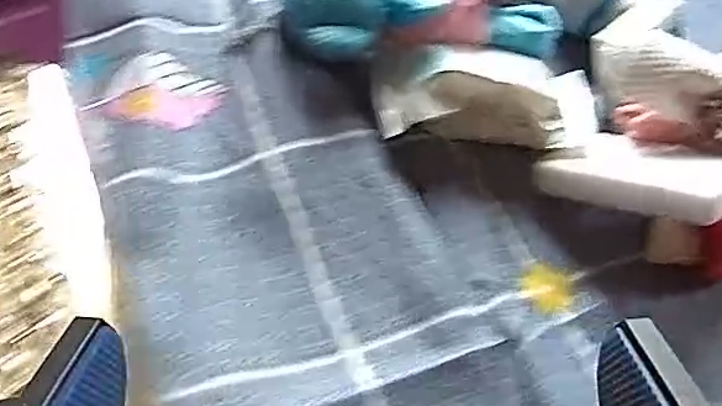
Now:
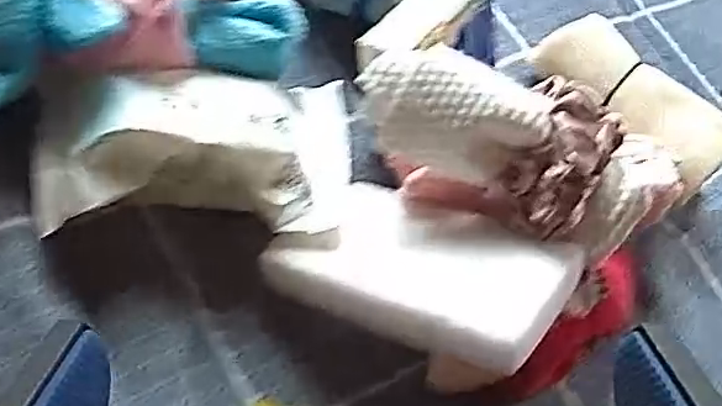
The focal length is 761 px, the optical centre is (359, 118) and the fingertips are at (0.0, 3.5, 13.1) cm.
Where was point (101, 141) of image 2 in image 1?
[434, 77]
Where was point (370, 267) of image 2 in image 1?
[609, 167]
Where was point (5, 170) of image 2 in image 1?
[351, 101]
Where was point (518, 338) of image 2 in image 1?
[715, 197]
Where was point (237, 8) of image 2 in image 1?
[514, 9]
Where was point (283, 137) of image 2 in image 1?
[550, 89]
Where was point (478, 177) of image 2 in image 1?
[681, 115]
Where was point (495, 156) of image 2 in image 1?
[692, 101]
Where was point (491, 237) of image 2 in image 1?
[690, 154]
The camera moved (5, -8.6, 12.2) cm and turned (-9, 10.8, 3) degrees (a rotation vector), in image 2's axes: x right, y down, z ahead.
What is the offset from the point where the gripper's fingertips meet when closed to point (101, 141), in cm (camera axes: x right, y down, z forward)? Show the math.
Same point in image 1: (434, 77)
Lens distortion: small
With the camera's turn undone = (434, 77) rotated by (9, -10.8, -3) degrees = (284, -45)
Disparity in y = -45 - 141 = -186 px
Pixels from centre = -45 - 118 = -163 px
Depth = (focal length * move down - pixels from centre * move ahead) / disparity = (761 * (-8.6) - (-163) * 12.2) / (-186) = (-6544.6 - (-1988.6)) / (-186) = -4556 / (-186) = 24.5 cm
Right of the camera: about -8.6 cm
Down from the camera: about 0.8 cm
Offset = (right, down, depth) - fingertips = (-8.6, 0.8, 24.5) - (0.0, 3.5, 13.1) = (-8.6, -2.7, 11.4) cm
Between the fingers? no
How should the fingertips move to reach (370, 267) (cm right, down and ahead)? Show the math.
Same point in image 1: (609, 167)
Lens distortion: small
With the camera's turn undone = (609, 167) rotated by (9, -10.8, -3) degrees = (457, 38)
Disparity in y = 38 - 267 = -229 px
Pixels from centre = 38 - 118 = -80 px
Depth = (focal length * move down - pixels from centre * move ahead) / disparity = (761 * (-8.6) - (-80) * 12.2) / (-229) = (-6544.6 - (-976)) / (-229) = -5568.6 / (-229) = 24.3 cm
Right of the camera = (x - centre x) * depth / focal length = (370 - 359) * 24.3 / 761 = 0.4 cm
Down from the camera = (y - centre y) * depth / focal length = (267 - 118) * 24.3 / 761 = 4.8 cm
Offset = (right, down, depth) - fingertips = (0.4, 4.8, 24.3) - (0.0, 3.5, 13.1) = (0.4, 1.3, 11.2) cm
Between the fingers? no
